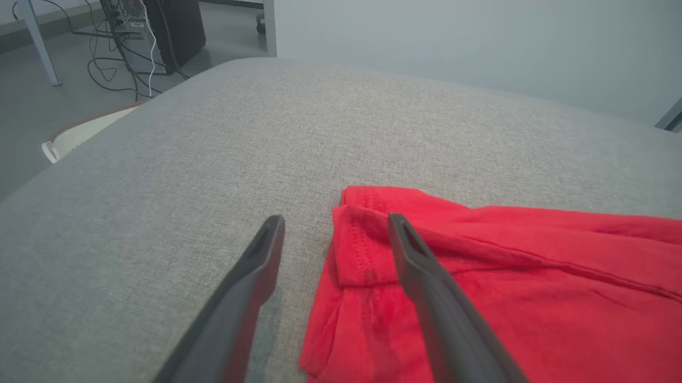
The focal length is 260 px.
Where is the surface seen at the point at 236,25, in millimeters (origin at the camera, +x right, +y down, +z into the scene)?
(-709, -1108, 1788)

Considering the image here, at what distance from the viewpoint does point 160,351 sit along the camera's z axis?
0.122m

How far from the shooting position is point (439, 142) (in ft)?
0.766

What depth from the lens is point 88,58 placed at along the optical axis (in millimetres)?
1236

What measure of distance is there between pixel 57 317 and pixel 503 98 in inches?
17.94

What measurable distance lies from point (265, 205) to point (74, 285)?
11.4cm

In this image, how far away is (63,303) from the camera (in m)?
0.133

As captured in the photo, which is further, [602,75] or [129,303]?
[602,75]

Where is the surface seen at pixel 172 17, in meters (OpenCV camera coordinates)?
(-0.684, -0.692, 1.043)

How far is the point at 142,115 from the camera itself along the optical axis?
26.0cm

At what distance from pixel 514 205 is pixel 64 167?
0.351 m

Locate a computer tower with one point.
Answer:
[159, 26]

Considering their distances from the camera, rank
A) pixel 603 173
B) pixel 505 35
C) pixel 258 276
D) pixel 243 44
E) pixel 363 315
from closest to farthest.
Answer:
pixel 258 276
pixel 363 315
pixel 603 173
pixel 505 35
pixel 243 44

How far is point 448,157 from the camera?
0.218 meters

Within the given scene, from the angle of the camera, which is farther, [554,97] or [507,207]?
[554,97]

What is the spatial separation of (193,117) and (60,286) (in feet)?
0.563

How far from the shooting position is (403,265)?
0.080 metres

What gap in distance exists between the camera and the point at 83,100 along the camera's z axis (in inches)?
40.88
